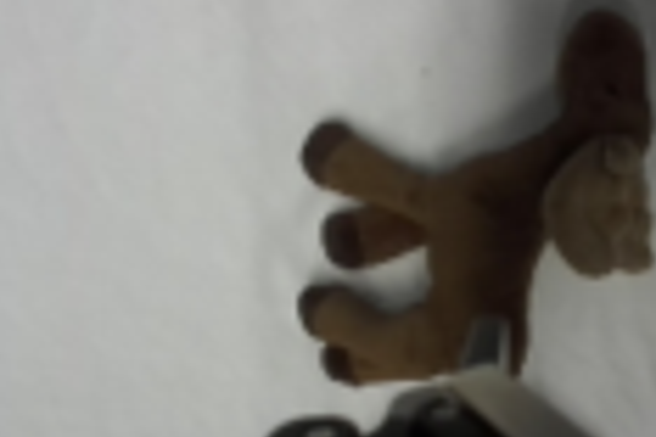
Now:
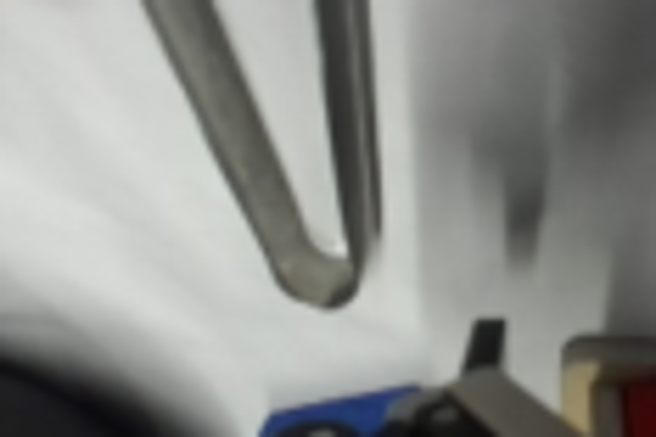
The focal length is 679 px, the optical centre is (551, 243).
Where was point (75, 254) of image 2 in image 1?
[582, 386]
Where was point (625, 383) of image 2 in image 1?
out of view
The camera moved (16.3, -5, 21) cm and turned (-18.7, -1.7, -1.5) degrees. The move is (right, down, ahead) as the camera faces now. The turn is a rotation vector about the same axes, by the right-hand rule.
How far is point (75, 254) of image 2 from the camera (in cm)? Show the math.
Same point in image 1: (582, 386)
Lens distortion: small
Corrected for the turn = (582, 386) rotated by (18.7, 1.7, 1.5) degrees = (601, 163)
Parallax in x = 601 − 75 = 526 px
Pixels from centre = 601 − 551 = 50 px
Depth = (focal length × move right − pixels from centre × move ahead) / parallax = (679 × 16.3 − 50 × 21) / 526 = (11067.7 − 1050) / 526 = 10017.7 / 526 = 19.0 cm
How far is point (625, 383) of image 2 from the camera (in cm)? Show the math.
Same point in image 1: out of view, so can't triangulate
Estimated depth ≈ 19.9 cm
